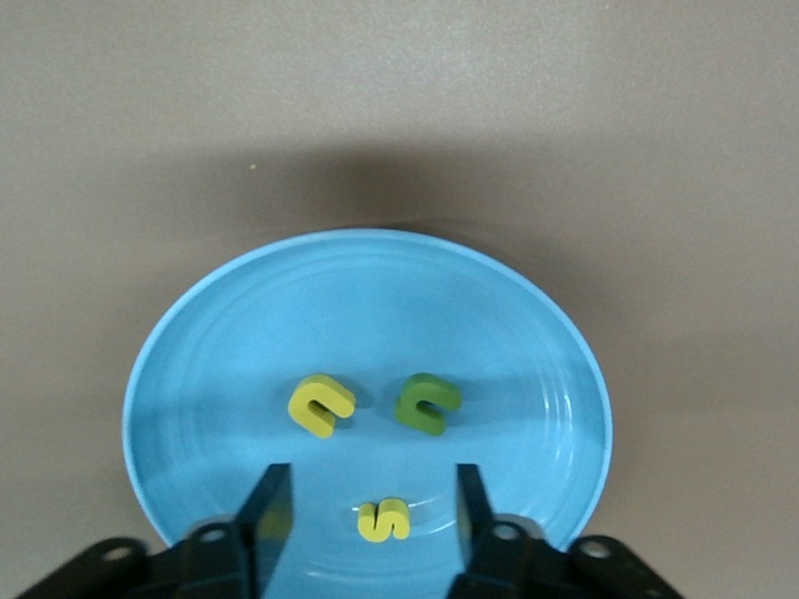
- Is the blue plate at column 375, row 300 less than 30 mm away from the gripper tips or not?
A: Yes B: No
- B
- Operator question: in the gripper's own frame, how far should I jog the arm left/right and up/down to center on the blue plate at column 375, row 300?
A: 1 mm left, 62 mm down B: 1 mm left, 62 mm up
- B
